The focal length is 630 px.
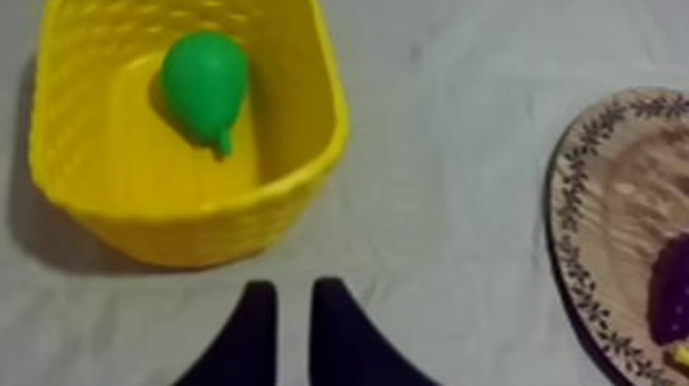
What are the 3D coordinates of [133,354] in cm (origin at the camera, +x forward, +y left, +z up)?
(39.5, 14.0, -11.0)

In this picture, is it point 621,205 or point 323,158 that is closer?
point 323,158

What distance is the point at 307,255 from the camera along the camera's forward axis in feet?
1.48

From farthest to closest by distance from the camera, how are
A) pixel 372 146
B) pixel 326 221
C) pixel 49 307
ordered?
pixel 372 146 > pixel 326 221 > pixel 49 307

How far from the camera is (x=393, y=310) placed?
0.44 metres

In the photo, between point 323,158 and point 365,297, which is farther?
point 365,297

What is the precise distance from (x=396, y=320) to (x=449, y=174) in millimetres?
131

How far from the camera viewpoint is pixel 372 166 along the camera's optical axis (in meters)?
0.49

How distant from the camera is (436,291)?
44.8 cm

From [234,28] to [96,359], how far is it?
29.0cm

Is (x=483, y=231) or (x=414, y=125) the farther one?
(x=414, y=125)

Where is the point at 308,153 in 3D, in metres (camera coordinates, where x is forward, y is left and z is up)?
(0.409, 0.023, 0.026)

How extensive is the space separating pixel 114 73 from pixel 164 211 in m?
0.23

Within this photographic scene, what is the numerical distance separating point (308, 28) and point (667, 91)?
0.38 m

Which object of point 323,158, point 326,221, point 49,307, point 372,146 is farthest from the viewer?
point 372,146

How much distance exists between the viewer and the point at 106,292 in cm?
41.3

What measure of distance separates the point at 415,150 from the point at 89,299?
276 millimetres

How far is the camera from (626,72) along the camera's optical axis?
586mm

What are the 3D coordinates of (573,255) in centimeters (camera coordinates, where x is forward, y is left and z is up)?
(46.4, -17.8, -4.9)

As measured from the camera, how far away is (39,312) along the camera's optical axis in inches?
15.66

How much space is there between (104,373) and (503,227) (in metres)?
0.31

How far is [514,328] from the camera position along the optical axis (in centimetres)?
44.0

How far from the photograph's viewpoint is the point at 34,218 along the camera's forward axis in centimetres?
43.3
